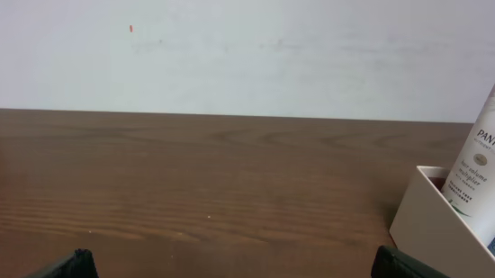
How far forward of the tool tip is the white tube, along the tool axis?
~0.128 m
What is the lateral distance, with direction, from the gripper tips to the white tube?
0.202 m right
